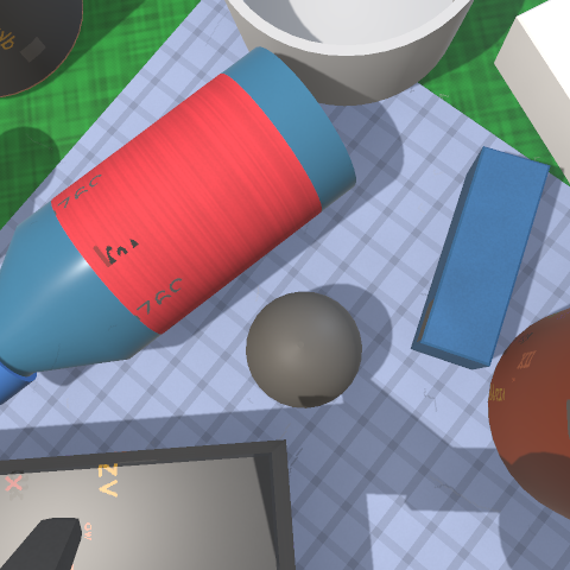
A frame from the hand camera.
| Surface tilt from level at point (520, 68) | 90° |
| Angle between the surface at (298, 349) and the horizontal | 6° |
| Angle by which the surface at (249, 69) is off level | 31° |
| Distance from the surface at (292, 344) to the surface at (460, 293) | 6 cm |
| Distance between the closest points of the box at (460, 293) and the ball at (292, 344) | 2 cm |
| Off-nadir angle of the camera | 11° |
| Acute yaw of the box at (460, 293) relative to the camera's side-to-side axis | 71° |
